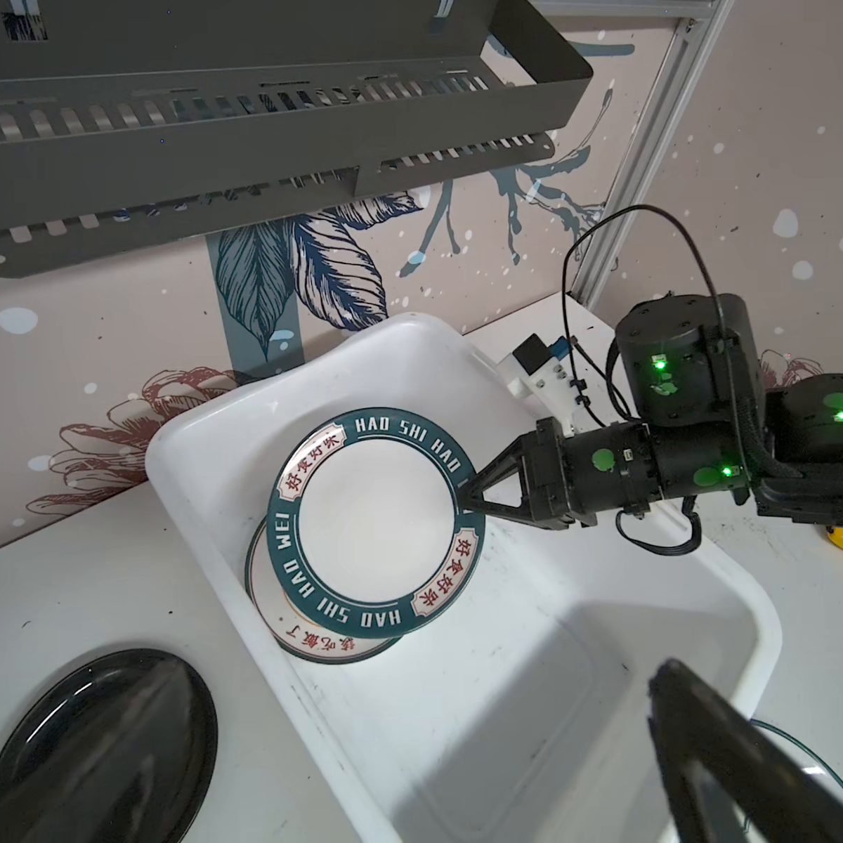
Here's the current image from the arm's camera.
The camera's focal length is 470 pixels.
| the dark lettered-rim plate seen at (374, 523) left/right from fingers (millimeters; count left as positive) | 31 |
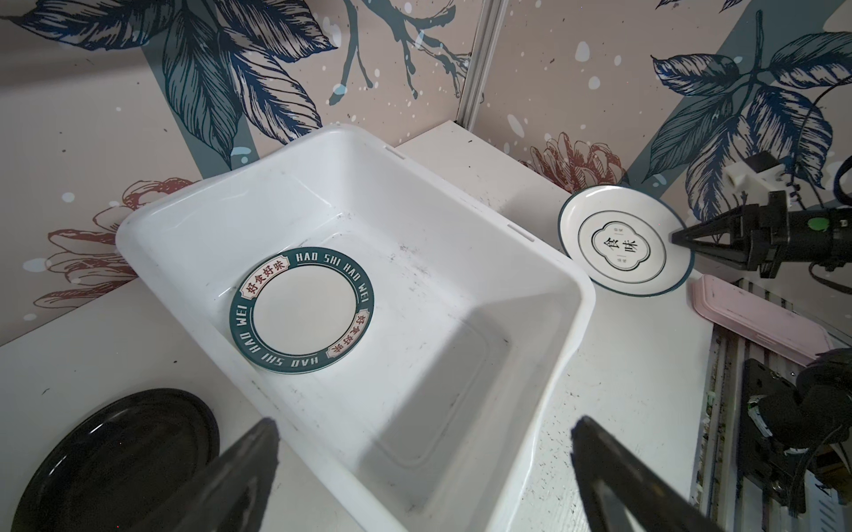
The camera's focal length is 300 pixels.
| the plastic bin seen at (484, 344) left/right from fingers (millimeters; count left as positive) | -93 |
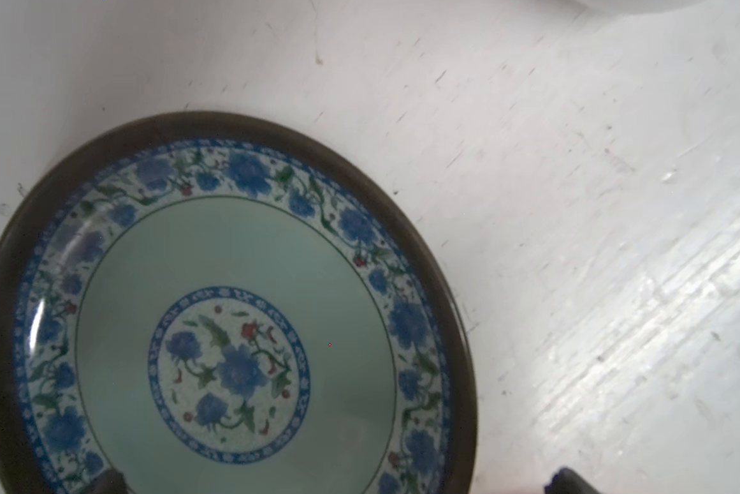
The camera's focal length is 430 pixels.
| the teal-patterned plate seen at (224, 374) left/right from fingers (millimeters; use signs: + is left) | 33 |
